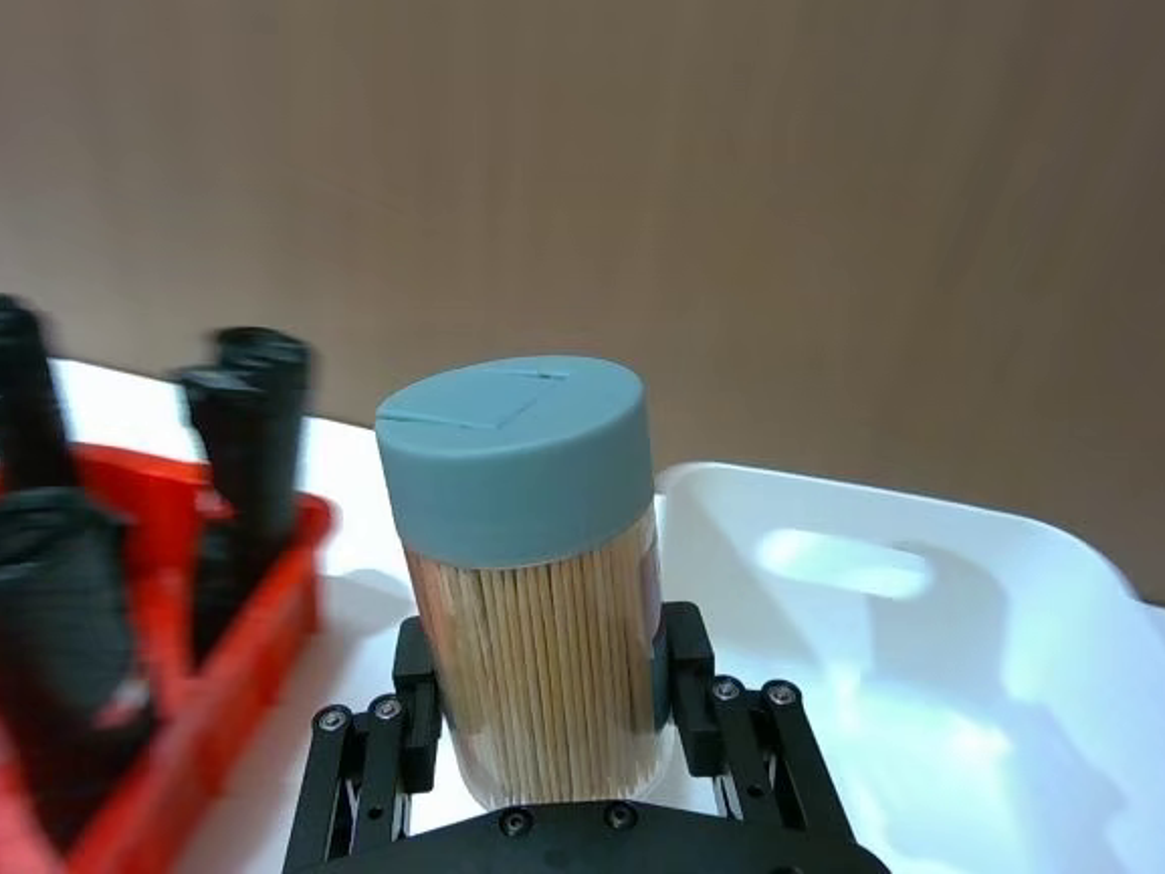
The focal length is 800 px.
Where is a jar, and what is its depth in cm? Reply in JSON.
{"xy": [517, 461], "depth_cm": 11.5}
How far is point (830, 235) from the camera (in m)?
0.427
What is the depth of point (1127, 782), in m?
0.298
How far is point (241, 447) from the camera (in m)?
0.327
